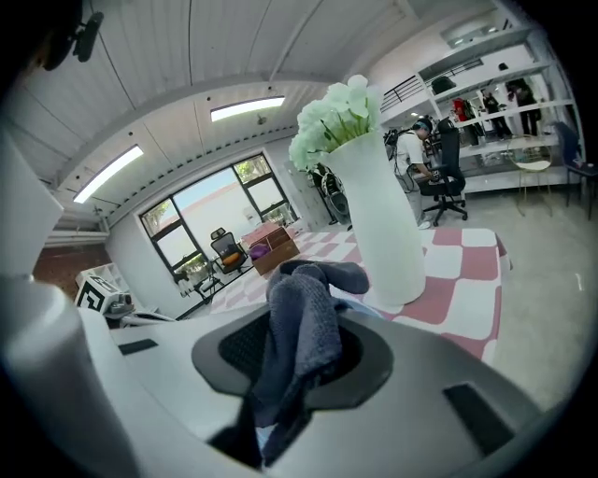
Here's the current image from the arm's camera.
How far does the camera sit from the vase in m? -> roughly 0.15m
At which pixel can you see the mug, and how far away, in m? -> I can't answer that: there isn't a mug in the photo.
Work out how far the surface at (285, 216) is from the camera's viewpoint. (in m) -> roughly 3.83m
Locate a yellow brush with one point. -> No yellow brush in view, so I can't say.
